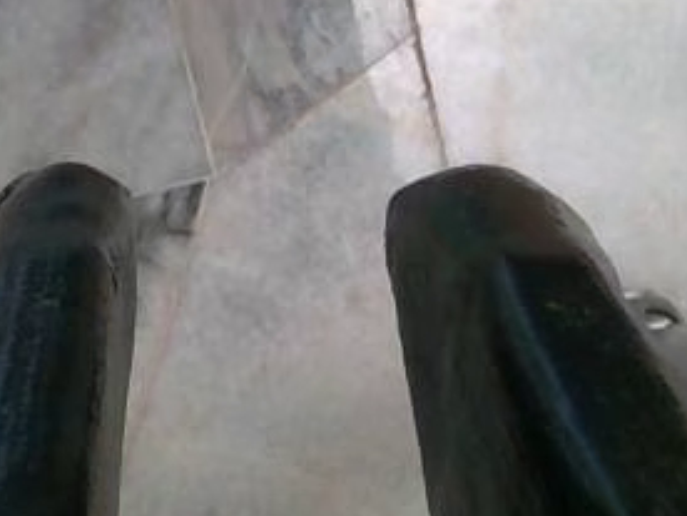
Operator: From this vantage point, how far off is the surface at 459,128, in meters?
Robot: approximately 0.632 meters
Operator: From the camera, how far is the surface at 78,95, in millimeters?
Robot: approximately 638 millimeters
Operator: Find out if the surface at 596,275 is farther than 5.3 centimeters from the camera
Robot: yes
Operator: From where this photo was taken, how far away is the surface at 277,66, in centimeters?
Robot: approximately 63.1 centimeters
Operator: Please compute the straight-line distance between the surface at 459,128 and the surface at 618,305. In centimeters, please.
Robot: approximately 56.6 centimeters
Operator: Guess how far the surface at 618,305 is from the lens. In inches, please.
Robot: approximately 2.9 inches
